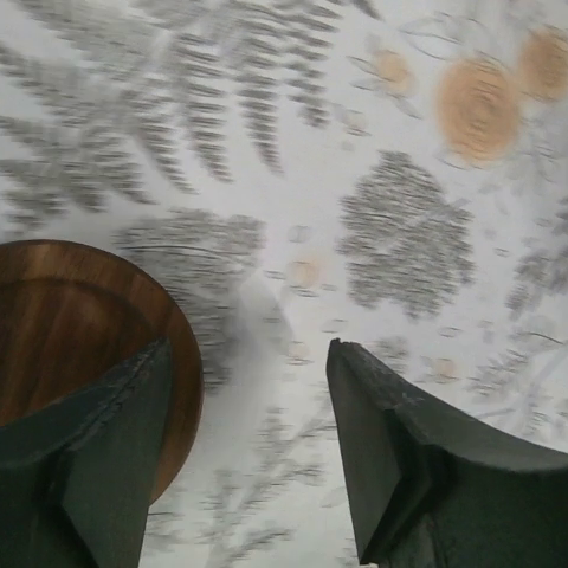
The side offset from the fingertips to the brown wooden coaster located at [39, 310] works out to 6.0 cm left.
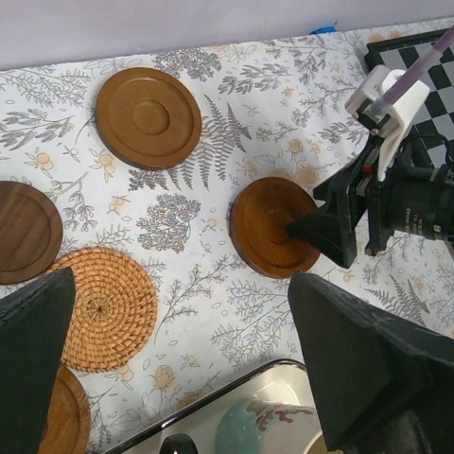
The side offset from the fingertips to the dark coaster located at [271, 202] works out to 9.1 cm right.
